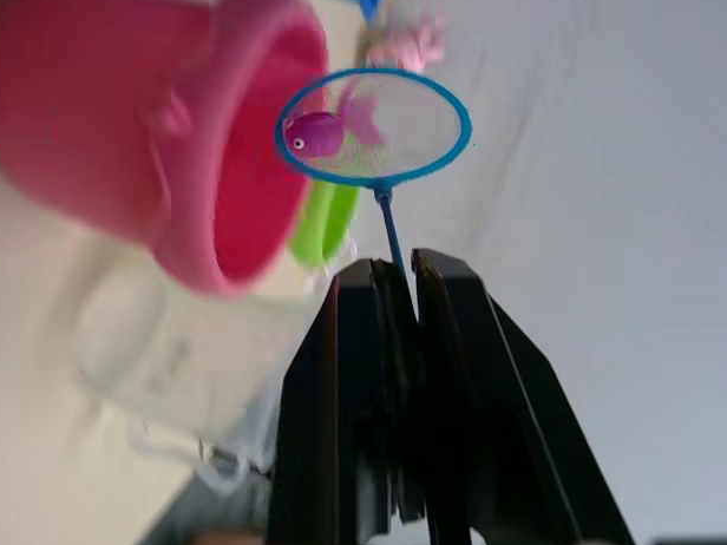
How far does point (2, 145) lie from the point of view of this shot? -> 157mm from the camera.
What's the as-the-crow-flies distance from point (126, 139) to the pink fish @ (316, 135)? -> Roughly 67mm in a straight line.
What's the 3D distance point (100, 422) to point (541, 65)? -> Looks like 701mm.
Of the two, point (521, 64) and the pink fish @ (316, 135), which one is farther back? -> Point (521, 64) lies farther out.
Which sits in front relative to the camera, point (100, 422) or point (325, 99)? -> That would be point (325, 99).
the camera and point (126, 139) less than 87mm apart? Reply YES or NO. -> NO
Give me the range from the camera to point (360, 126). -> The camera is 184mm from point (360, 126).
